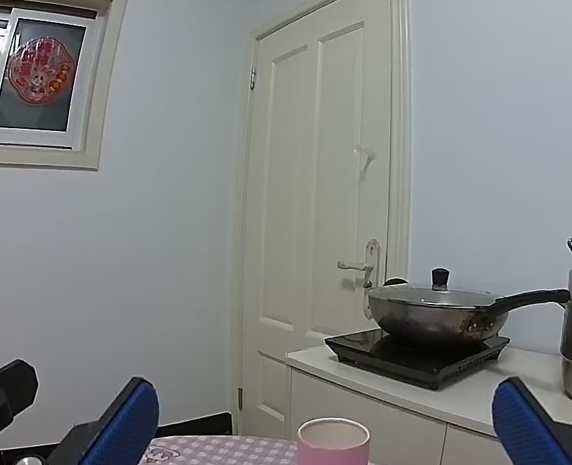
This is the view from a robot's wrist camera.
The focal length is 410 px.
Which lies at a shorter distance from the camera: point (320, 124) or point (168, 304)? point (320, 124)
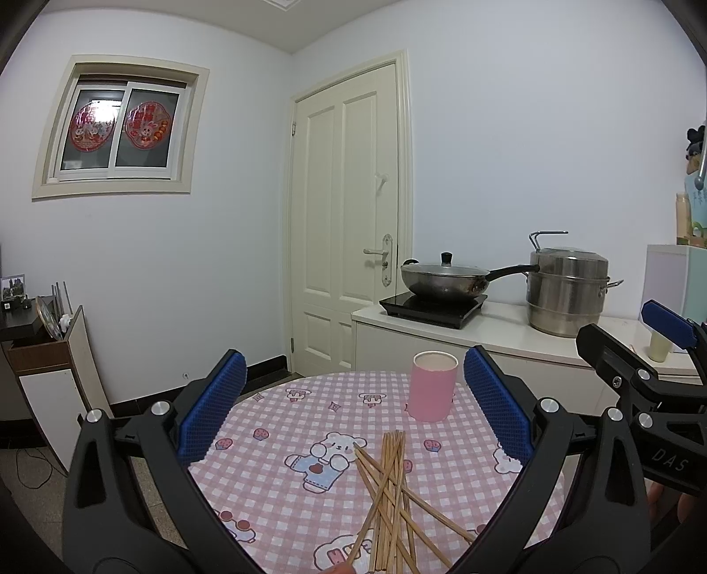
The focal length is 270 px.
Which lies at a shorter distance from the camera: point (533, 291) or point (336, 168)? point (533, 291)
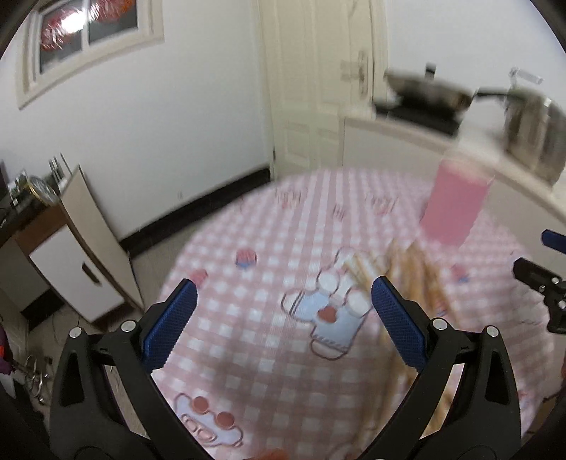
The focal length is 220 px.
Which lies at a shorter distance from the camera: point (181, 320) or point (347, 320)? point (181, 320)
